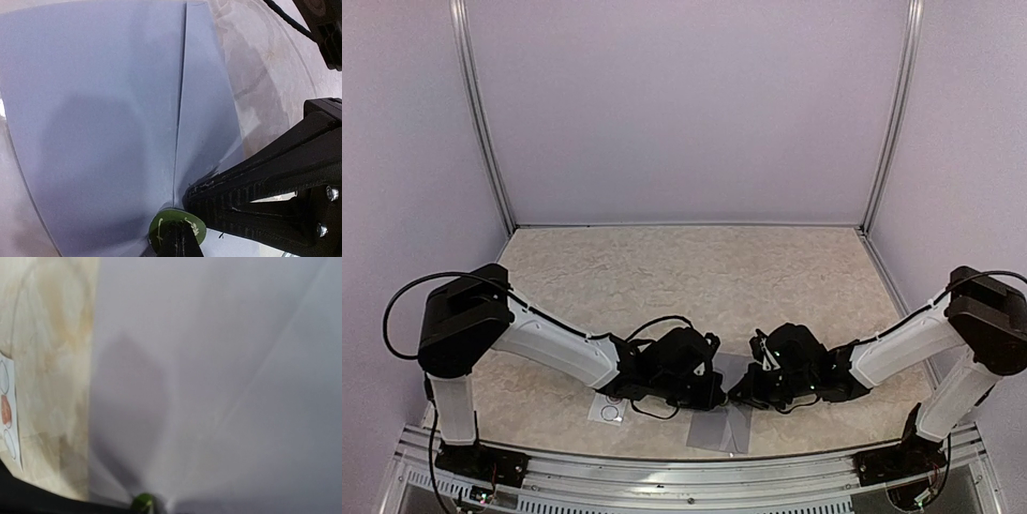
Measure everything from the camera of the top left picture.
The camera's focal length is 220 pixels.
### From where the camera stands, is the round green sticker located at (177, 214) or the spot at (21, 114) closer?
spot at (21, 114)

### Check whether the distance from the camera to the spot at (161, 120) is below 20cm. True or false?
true

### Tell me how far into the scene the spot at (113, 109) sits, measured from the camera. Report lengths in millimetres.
83

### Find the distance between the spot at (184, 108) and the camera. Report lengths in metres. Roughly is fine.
0.10

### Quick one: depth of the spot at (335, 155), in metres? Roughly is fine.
0.06

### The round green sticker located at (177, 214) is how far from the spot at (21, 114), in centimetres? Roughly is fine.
8

